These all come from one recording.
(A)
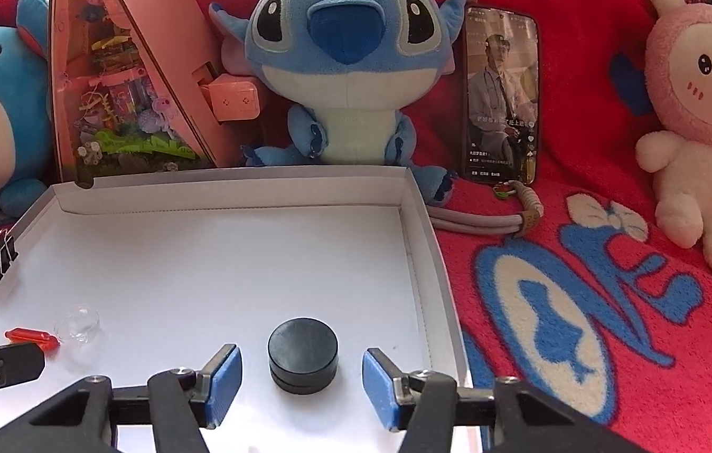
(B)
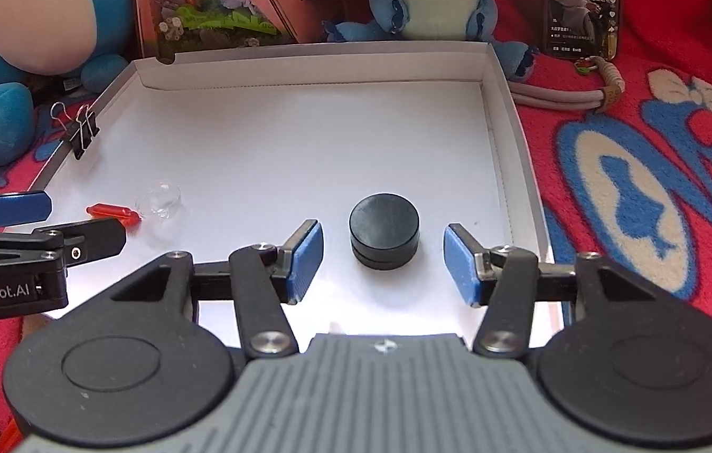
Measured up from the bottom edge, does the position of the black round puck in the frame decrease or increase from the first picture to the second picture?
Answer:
Increase
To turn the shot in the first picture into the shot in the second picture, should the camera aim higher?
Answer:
No
